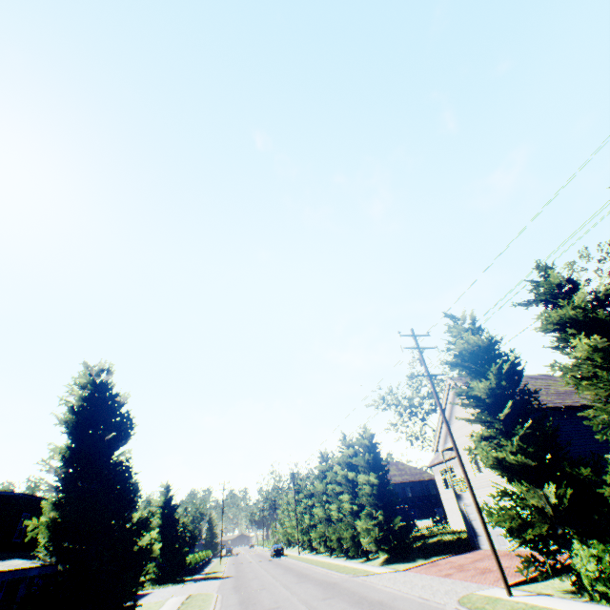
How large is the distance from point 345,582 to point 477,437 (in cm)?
1343

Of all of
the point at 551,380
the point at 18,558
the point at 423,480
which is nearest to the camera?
the point at 18,558

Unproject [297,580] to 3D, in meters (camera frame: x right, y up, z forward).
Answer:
(-0.53, -20.57, 22.73)

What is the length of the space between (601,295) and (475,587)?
13.7 metres

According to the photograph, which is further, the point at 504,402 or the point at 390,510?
the point at 390,510

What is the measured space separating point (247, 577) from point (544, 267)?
35.4 metres

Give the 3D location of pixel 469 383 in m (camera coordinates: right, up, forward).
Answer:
(8.52, -4.07, 15.80)

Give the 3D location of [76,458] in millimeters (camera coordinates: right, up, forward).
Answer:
(-13519, -9116, 18062)

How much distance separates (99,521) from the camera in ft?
56.4

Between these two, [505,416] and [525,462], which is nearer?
[525,462]

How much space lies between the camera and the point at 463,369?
15555 mm

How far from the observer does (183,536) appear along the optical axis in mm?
41406

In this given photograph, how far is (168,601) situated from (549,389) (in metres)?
30.7

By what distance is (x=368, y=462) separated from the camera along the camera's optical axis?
2878cm

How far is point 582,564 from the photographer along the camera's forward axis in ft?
34.0

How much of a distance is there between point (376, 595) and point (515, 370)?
12.9 m

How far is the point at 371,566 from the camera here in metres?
24.2

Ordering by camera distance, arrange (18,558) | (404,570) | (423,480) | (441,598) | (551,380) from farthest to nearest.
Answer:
(423,480) → (551,380) → (404,570) → (18,558) → (441,598)

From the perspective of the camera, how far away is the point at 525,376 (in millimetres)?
26281

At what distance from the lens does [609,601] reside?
930 cm

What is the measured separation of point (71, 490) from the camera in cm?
1805

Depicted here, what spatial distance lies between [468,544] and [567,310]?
2255 cm

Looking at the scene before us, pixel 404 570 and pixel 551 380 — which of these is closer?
pixel 404 570
